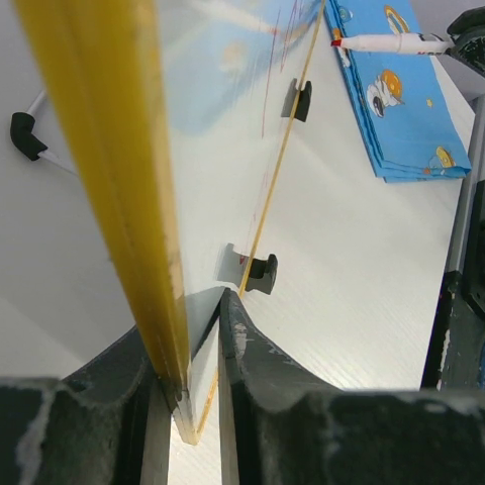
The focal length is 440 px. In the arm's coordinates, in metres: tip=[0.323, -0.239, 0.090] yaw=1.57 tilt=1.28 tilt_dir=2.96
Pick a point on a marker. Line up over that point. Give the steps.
Marker: pixel (428, 44)
Where the gripper would land: (100, 333)
Offset right in the image: about 0.113 m
Offset up in the image: about 0.132 m
Image right, in the arm's axes = (cos(yaw), sin(yaw)) = (cos(1.57), sin(1.57)) = (0.001, 1.000)
Image up, in the arm's axes = (-sin(yaw), cos(yaw)) = (-1.000, 0.001)
Move = offset right * image right + offset up * image up = 0.113 * (0.001, 1.000) + 0.132 * (-1.000, 0.001) = (-0.132, 0.113) m
Goal = tip + move = (0.323, -0.239) + (-0.132, 0.113) = (0.191, -0.126) m
Length of the move = sqrt((-0.132)^2 + 0.113^2) = 0.174 m
Lined up to begin with (within 0.02 m)? 0.174 >= 0.02, so no
